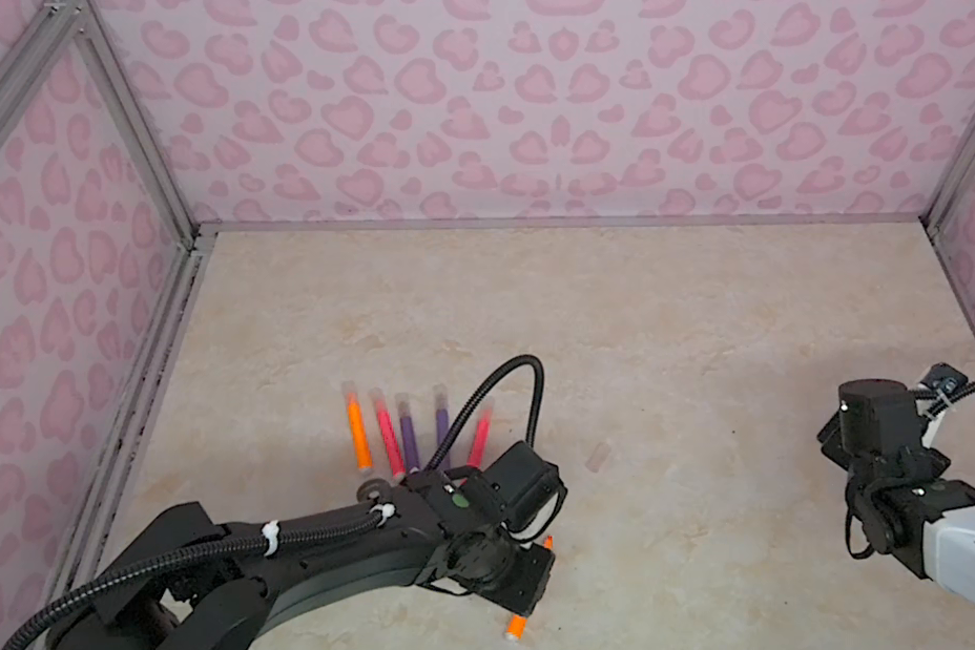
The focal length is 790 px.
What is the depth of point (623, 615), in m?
0.85
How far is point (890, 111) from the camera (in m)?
1.12
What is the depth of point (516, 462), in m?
0.70
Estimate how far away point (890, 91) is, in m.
1.10
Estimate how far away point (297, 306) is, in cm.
113.9
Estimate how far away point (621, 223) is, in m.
1.24
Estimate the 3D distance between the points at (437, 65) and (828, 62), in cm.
52.8
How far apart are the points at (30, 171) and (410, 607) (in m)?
0.66
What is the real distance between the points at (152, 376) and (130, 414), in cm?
5.7
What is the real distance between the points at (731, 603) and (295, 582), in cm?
55.4
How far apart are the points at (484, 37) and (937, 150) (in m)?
0.69
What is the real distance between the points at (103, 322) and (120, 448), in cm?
17.0
